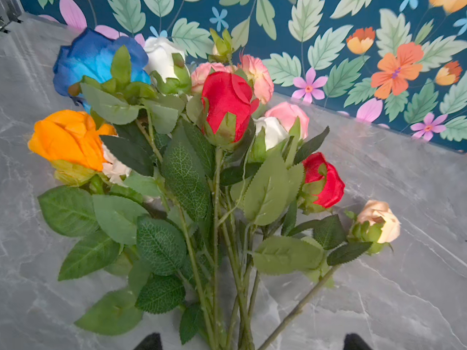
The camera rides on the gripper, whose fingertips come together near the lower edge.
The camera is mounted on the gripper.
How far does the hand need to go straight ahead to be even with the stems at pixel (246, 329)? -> 0.066 m
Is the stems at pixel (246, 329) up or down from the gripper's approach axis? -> down
